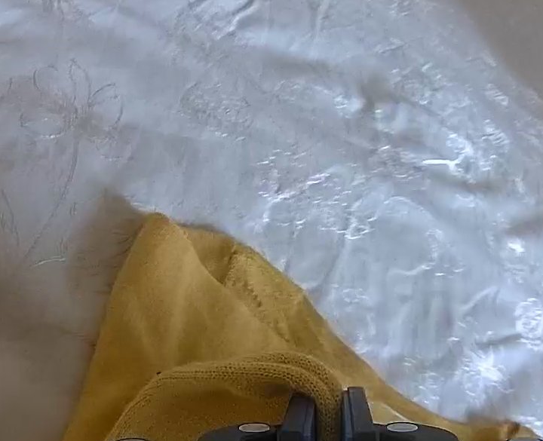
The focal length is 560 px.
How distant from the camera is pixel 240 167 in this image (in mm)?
328

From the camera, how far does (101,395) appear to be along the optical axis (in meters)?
0.210

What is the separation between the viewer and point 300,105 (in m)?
0.404

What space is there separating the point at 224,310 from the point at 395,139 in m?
0.257

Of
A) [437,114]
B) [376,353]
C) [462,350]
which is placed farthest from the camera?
[437,114]

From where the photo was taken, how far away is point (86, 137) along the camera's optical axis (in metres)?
0.272

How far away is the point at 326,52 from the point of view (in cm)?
48.2

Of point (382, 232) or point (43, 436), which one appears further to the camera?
point (382, 232)

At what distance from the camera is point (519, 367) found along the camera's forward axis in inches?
15.62

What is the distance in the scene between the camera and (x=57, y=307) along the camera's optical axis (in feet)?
0.724

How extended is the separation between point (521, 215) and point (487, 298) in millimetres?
172

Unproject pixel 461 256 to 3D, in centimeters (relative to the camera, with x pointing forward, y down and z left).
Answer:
(42.3, 2.7, -14.9)

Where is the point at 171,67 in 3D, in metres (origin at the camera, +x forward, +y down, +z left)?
(0.341, -0.096, 0.064)

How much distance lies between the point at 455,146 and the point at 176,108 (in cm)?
31.7

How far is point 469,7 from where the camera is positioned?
2.959 ft

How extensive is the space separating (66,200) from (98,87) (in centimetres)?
8.0

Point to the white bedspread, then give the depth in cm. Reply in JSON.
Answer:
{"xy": [37, 34], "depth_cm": 28.8}

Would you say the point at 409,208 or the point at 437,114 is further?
the point at 437,114
